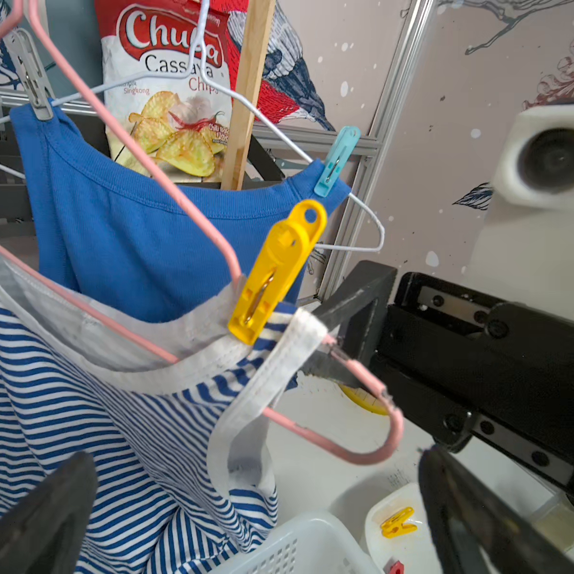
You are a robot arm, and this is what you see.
Tell me whether the grey clothespin at <27, 75> sits left of the fingers.
=> Yes
Looking at this wrist-camera photo, should the end effector go up or down to be pointed right at the grey clothespin at <27, 75>?
=> Up
how far do the fingers have to go forward to get to the grey clothespin at <27, 75>
=> About 22.1 centimeters
